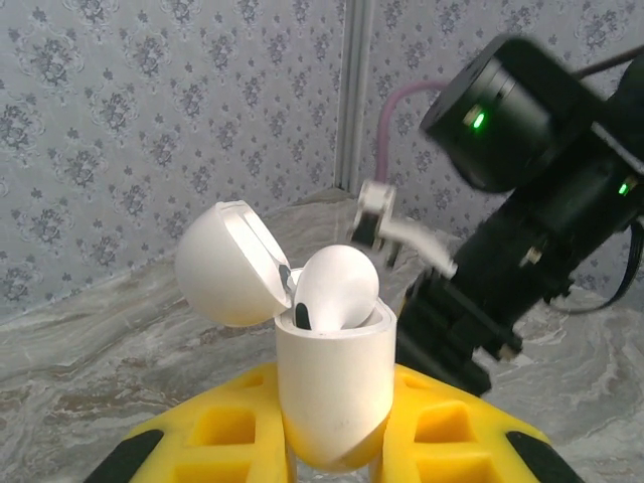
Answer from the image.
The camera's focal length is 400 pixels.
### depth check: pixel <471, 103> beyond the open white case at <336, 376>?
Yep

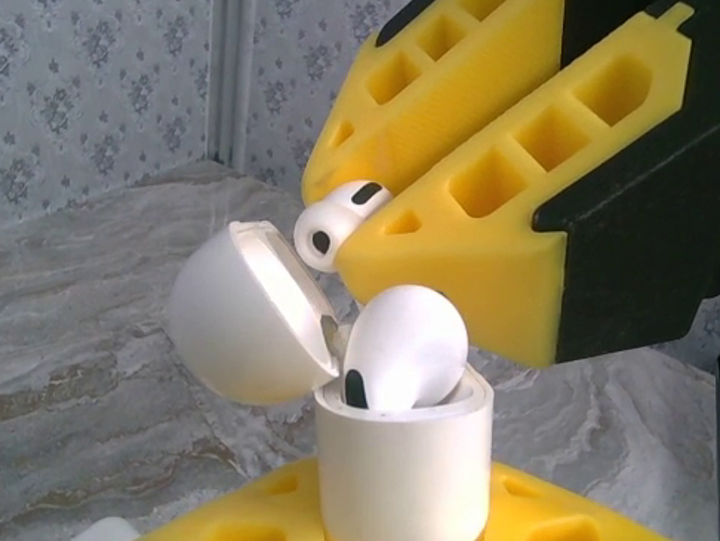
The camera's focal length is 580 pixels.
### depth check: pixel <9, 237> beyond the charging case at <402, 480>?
Yep

